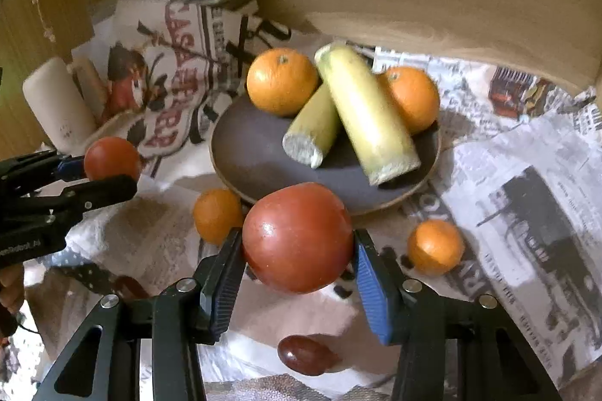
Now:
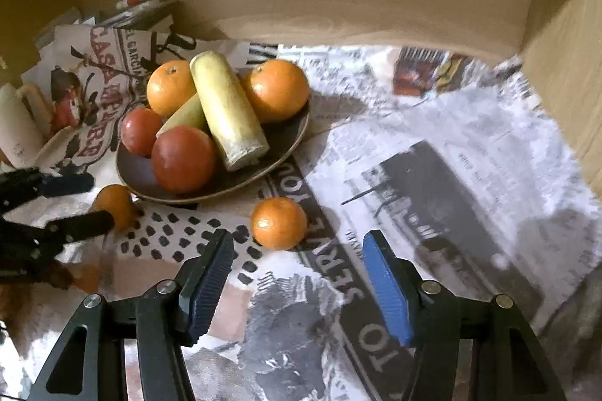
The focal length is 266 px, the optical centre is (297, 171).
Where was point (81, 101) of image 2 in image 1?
[145, 84]
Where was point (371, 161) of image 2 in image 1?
[494, 183]
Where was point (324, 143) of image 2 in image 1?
[452, 161]
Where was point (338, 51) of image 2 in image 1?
[438, 63]
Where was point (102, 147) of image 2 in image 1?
[178, 138]
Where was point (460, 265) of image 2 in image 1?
[565, 286]
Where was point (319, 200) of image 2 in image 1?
[457, 221]
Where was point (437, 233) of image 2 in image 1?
[549, 256]
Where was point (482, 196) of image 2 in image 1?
[576, 223]
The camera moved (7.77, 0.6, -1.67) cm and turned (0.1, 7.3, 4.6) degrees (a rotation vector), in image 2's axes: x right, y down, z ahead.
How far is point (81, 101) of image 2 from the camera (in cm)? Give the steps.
In image 1: (145, 84)
Lens distortion: too large to triangulate
Depth by eye ≈ 30.5 cm
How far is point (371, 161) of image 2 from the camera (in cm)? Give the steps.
In image 1: (494, 183)
Lens distortion: too large to triangulate
Depth by eye ≈ 20.7 cm
